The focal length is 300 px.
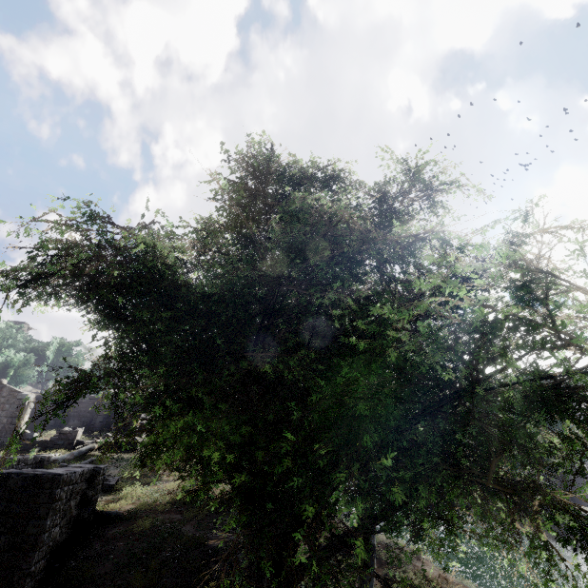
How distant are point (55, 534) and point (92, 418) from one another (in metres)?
29.7

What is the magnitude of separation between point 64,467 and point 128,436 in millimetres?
10389

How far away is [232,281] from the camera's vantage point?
3.07m

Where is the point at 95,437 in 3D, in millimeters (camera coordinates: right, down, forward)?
(-19052, 13765, 29422)

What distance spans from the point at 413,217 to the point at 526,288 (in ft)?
14.6

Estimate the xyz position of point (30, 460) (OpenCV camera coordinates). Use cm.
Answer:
(-1575, 1000, 1834)

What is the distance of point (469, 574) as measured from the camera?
1044 inches

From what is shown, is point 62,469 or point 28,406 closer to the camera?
point 62,469

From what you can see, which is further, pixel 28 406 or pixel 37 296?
pixel 28 406

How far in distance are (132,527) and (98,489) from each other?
7.33ft

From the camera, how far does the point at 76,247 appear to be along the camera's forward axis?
3.31 metres

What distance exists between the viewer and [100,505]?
1374 centimetres

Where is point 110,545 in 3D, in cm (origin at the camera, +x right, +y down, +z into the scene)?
(-643, 886, 1078)

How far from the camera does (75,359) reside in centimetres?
6352

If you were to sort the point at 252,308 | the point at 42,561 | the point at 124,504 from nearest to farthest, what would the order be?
the point at 252,308
the point at 42,561
the point at 124,504

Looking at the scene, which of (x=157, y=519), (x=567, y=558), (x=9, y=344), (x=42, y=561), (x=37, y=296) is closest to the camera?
(x=37, y=296)

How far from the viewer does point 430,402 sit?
2101 millimetres

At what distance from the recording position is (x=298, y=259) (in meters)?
3.24

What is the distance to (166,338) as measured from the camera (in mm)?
3644

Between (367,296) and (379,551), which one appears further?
(379,551)

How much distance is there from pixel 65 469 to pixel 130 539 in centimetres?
349

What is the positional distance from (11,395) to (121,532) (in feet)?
68.9

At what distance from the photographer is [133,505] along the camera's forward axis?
14.2 m
